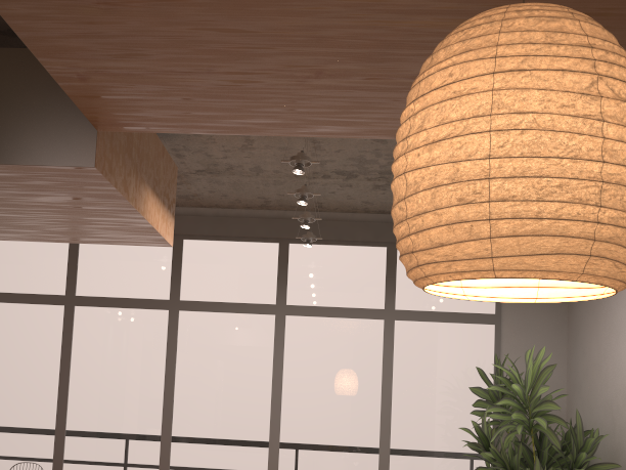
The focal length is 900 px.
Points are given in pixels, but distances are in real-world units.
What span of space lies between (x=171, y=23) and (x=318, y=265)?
18.6ft

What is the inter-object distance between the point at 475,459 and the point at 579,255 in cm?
729

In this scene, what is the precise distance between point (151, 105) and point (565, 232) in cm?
283

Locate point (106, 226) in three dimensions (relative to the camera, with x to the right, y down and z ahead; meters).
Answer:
(-1.31, -0.05, 5.68)

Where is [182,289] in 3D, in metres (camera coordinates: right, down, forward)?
(-1.25, 0.52, 8.56)

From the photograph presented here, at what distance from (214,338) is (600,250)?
733 centimetres

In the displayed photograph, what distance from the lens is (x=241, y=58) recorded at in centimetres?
332

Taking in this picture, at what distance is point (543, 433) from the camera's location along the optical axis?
7222mm

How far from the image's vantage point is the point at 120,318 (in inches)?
335

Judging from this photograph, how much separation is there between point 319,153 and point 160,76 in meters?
3.24

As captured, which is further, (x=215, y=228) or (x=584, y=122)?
(x=215, y=228)

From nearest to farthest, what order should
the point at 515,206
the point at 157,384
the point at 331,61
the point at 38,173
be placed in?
the point at 515,206, the point at 331,61, the point at 38,173, the point at 157,384

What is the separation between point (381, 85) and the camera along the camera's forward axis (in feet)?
11.6

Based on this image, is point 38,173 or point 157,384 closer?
point 38,173

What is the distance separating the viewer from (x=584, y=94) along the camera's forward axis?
1328 mm

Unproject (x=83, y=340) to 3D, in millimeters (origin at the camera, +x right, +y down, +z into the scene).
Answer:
(-2200, 1005, 8482)

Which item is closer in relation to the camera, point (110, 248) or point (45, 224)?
point (45, 224)

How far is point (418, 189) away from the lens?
139cm

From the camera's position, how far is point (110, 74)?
3.51 metres

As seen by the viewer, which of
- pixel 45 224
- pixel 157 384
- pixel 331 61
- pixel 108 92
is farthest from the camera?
pixel 157 384

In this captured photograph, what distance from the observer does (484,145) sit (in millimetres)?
1328

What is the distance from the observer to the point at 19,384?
8.41 meters

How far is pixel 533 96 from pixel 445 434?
23.9ft
